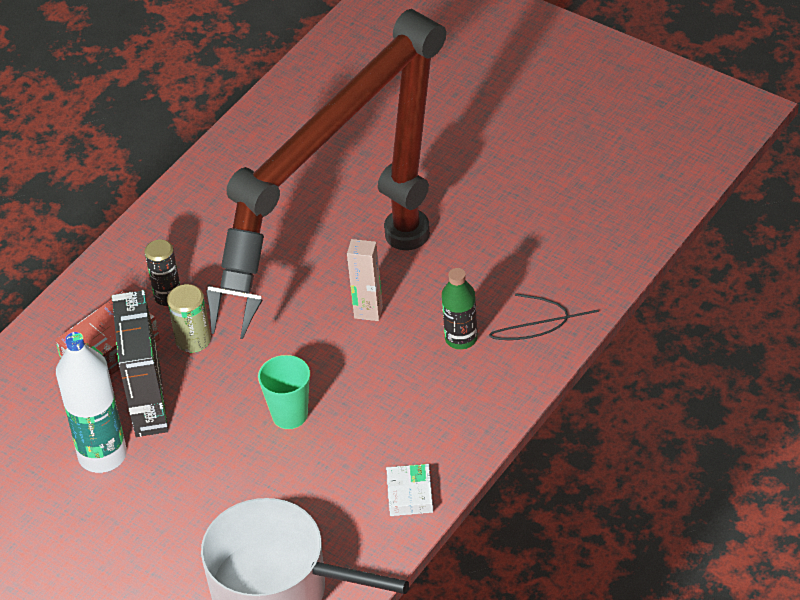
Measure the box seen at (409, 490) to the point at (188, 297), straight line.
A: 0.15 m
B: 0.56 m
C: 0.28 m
B
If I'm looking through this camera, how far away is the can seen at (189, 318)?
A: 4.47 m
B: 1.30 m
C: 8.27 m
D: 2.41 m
A
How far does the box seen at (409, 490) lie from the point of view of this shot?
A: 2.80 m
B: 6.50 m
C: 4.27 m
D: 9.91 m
C
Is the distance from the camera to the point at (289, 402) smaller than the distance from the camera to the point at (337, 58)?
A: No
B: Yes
B
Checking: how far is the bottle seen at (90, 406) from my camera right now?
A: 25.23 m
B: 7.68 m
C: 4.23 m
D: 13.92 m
C
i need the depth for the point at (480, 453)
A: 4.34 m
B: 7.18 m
A
